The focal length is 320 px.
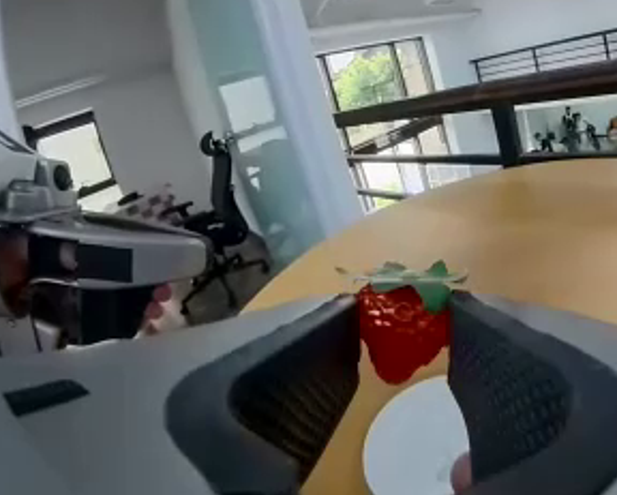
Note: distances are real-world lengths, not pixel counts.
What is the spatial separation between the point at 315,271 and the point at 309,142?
0.71 m

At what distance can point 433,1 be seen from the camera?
3.10 m

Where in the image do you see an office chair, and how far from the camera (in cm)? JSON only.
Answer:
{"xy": [223, 215], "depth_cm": 237.7}

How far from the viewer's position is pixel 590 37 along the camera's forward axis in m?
3.27

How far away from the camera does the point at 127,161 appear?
3.70 meters

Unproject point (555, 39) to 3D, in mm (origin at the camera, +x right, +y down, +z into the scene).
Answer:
(4427, -3575, 3841)

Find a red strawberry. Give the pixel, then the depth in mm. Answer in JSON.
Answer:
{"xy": [405, 328], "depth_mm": 111}

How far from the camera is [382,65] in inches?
197.79

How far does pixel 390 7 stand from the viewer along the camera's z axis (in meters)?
4.19

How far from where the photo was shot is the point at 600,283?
12.81 inches

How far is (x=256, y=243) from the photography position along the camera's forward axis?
2.84 metres

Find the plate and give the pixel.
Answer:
[416, 451]

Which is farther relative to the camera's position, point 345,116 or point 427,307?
point 345,116

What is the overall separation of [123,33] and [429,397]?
165.55 inches

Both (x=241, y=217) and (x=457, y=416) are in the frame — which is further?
(x=241, y=217)

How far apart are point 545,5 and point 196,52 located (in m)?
6.04

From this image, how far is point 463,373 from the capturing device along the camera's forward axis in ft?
0.34

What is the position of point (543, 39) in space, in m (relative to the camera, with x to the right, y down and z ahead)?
(4.283, -3.679, 4.041)

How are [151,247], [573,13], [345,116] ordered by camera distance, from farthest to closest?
[573,13], [345,116], [151,247]

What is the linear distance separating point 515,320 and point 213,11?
188.5cm
